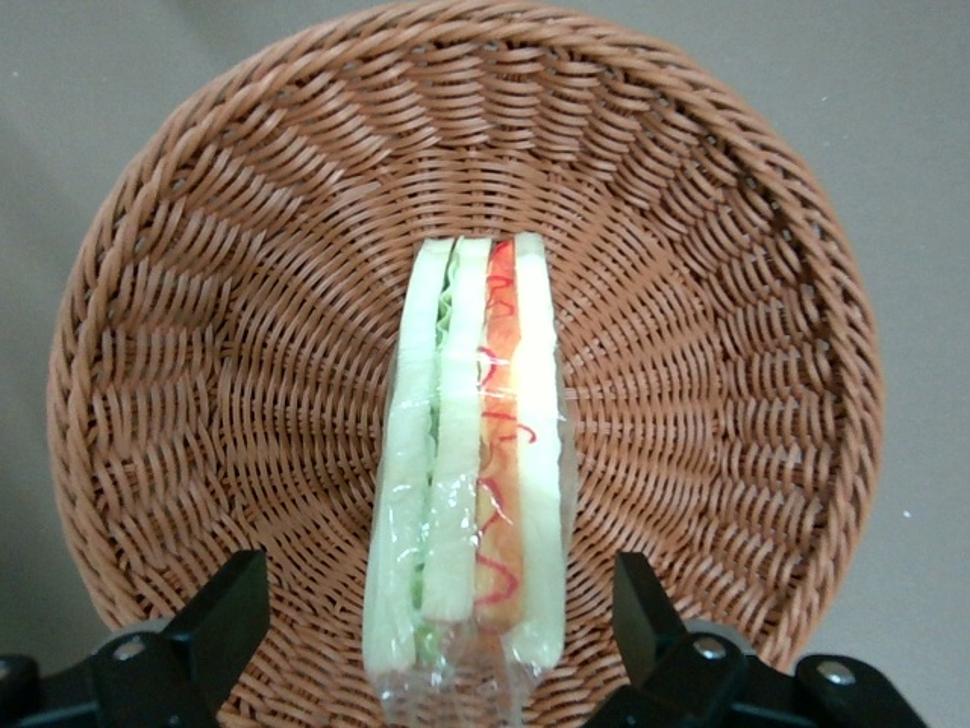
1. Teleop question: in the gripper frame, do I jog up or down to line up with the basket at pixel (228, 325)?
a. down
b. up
b. up
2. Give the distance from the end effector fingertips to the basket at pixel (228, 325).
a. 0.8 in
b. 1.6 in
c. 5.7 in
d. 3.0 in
c. 5.7 in
